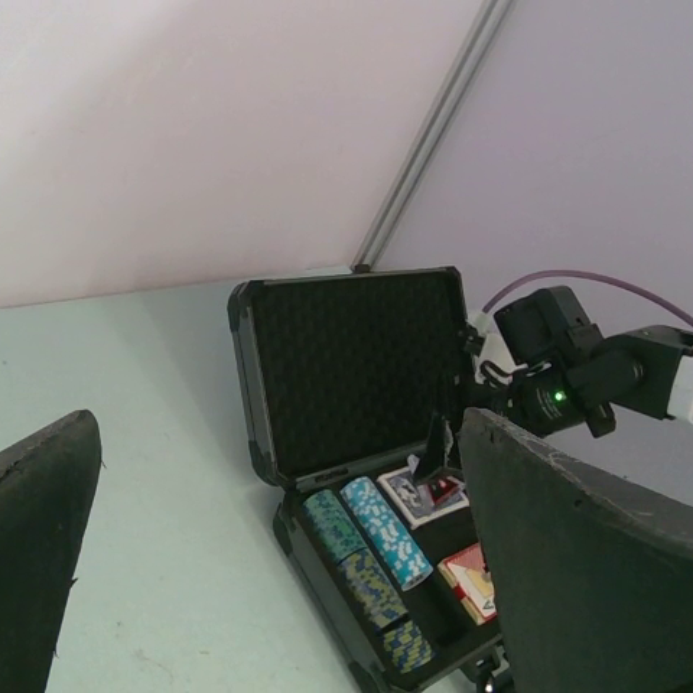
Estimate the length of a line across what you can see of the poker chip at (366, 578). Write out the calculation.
Physical span ≈ 6.8 cm
Endpoints: (351, 554), (393, 623)
Span in pixels = √((393 - 351)² + (623 - 554)²) = 81 px
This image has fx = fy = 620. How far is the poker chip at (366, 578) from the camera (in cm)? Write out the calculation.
Distance = focal length × physical span / span in pixels = 620 × 6.8 / 81 = 52.0 cm
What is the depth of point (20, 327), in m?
0.72
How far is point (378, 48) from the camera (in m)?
0.78
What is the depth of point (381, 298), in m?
0.72
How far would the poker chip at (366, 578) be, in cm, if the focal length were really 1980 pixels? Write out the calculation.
Distance = focal length × physical span / span in pixels = 1980 × 6.8 / 81 = 166.2 cm
